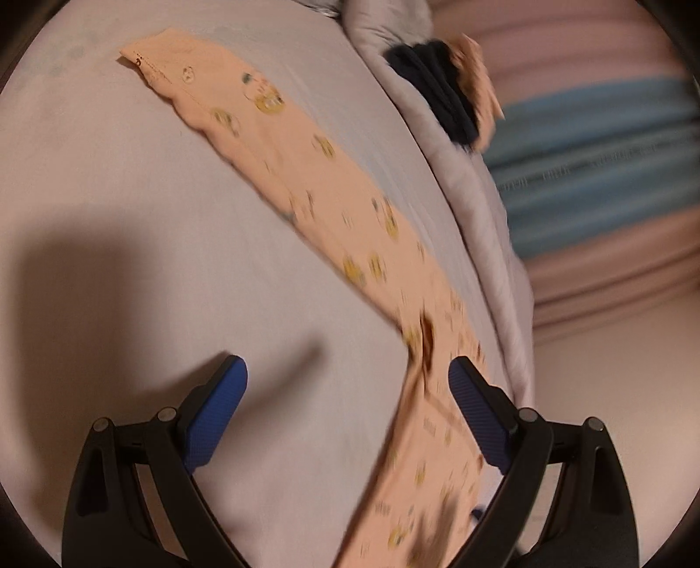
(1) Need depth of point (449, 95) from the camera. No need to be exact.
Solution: 0.37 m
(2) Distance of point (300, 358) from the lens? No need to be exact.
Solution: 0.13 m
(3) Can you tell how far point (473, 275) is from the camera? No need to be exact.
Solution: 0.49 m
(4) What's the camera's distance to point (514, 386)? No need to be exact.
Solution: 0.62 m
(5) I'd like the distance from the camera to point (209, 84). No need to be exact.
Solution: 0.11 m
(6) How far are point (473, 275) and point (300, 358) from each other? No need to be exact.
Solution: 0.45 m
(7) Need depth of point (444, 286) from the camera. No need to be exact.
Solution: 0.33 m
